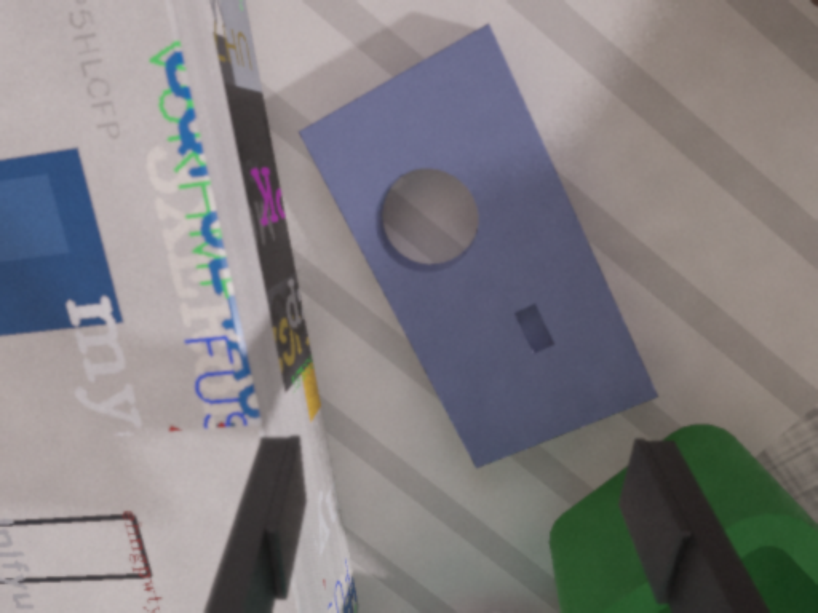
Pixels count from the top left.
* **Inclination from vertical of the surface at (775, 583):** 90°
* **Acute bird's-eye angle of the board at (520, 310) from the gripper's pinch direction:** 62°
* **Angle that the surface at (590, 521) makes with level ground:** 90°
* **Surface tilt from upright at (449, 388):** 90°
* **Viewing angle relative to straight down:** 16°
